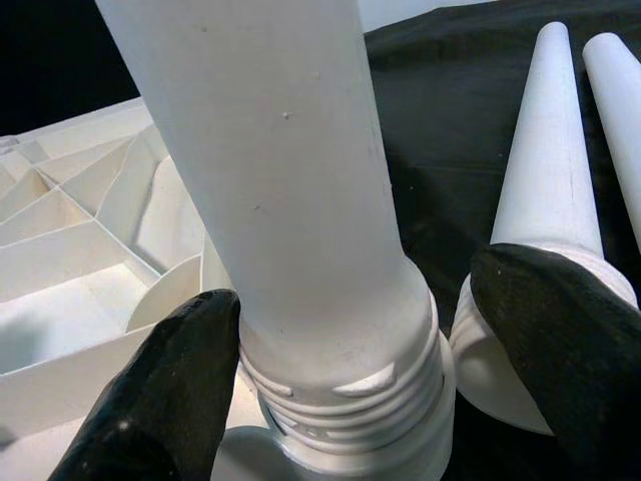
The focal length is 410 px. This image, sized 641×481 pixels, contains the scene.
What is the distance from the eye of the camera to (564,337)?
0.07 metres

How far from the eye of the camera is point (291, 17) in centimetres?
5.6

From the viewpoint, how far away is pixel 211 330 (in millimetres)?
80

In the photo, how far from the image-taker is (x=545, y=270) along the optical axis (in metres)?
0.07

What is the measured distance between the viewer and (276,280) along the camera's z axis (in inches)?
2.92

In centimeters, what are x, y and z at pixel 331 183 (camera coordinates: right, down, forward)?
(0.2, -0.8, 6.5)

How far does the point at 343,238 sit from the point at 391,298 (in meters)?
0.02

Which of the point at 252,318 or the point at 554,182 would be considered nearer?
the point at 252,318

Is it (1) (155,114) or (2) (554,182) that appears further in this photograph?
(2) (554,182)

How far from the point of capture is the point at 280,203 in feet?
0.21

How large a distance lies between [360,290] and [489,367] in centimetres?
4.6

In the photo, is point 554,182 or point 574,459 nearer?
point 574,459

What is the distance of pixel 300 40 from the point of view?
5.8 centimetres

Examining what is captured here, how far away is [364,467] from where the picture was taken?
86 mm

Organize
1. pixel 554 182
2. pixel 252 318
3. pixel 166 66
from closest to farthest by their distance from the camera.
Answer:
pixel 166 66
pixel 252 318
pixel 554 182

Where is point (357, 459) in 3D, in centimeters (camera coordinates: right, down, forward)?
(0.8, 4.7, 8.6)

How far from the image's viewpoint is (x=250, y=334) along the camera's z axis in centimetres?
8.7

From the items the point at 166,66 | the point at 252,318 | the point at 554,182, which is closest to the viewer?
the point at 166,66

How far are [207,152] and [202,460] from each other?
0.182ft

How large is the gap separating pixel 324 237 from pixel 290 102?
0.072 ft

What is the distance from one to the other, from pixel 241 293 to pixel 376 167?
3.8cm

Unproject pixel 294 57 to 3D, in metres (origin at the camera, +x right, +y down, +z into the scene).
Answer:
(-0.004, -0.026, 0.059)
